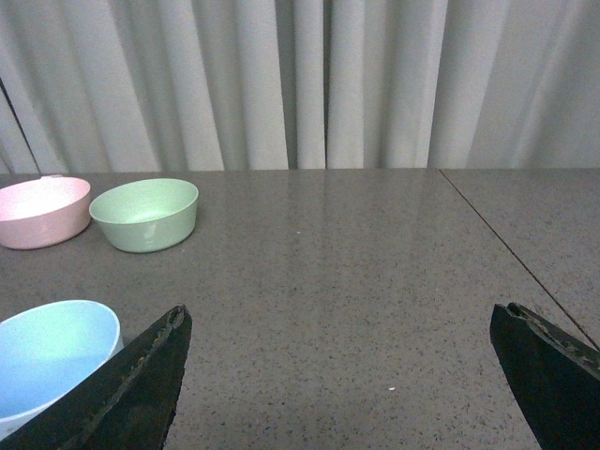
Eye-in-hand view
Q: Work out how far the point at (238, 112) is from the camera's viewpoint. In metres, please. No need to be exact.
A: 0.61 m.
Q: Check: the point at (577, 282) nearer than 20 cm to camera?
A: No.
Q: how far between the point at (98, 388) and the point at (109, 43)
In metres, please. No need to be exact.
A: 0.60 m.
